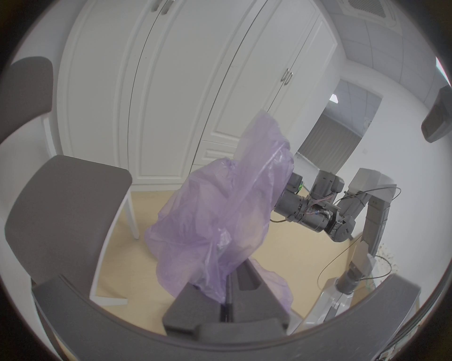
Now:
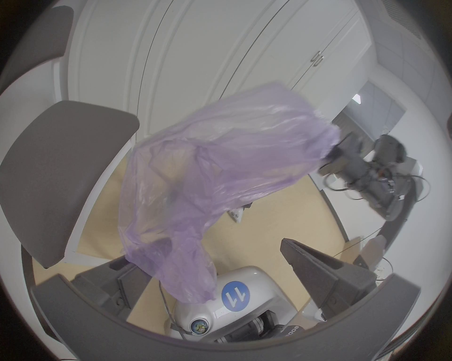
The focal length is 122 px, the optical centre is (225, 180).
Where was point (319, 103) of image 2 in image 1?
[296, 118]
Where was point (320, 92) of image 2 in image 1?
[295, 108]
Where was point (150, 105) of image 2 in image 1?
[139, 149]
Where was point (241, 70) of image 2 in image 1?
[217, 106]
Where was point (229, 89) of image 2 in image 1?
[209, 125]
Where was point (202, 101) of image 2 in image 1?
[186, 140]
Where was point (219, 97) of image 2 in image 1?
[201, 134]
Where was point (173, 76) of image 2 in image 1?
[156, 122]
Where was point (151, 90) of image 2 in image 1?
[138, 136]
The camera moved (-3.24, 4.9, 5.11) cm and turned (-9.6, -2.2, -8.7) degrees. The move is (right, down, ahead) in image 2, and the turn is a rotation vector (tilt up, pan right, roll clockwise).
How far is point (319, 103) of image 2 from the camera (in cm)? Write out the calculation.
Same point in image 1: (296, 118)
Lens distortion: too large to triangulate
Depth ≈ 76.3 cm
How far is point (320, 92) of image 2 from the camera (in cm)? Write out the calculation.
Same point in image 1: (295, 108)
Lens distortion: too large to triangulate
Depth ≈ 66.4 cm
